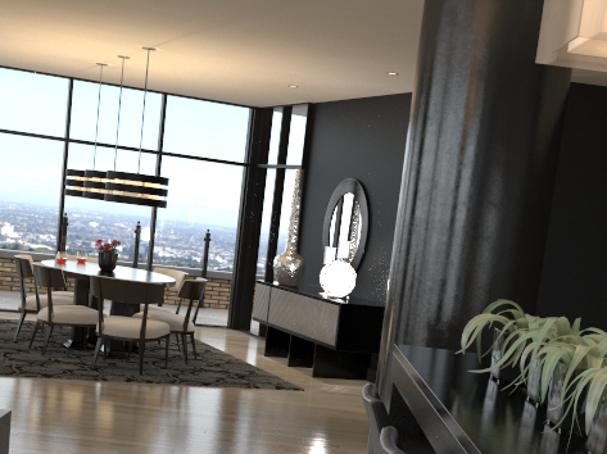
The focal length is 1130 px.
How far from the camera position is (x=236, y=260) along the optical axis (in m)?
14.3

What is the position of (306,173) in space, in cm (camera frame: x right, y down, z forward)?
(3, -57, 1295)

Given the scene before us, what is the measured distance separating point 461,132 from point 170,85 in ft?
27.6

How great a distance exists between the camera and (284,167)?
1340cm

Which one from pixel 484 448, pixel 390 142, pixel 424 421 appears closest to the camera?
pixel 484 448

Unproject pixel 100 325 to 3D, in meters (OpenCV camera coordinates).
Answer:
(-1.71, 0.83, 9.62)

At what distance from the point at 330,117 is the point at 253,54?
2.89m

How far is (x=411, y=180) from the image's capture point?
5.11 meters

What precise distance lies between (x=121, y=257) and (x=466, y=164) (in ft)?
30.6

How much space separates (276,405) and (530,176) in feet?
13.8

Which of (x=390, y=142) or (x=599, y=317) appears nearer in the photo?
(x=599, y=317)

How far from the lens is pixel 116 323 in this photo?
31.7 ft

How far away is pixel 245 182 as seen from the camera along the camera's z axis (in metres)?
14.3

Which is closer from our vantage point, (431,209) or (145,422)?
(431,209)

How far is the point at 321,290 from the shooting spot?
11.8 m

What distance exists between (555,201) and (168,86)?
5.68m

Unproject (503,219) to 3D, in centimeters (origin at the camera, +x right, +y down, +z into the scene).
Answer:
(89, -3, 508)

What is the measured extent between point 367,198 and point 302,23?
373 centimetres

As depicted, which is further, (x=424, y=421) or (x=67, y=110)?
(x=67, y=110)

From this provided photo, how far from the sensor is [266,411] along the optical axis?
857cm

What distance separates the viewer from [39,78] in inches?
528

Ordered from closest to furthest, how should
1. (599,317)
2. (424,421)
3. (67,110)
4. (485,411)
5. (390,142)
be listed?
1. (485,411)
2. (424,421)
3. (599,317)
4. (390,142)
5. (67,110)

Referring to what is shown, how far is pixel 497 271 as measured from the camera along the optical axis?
5.09 meters
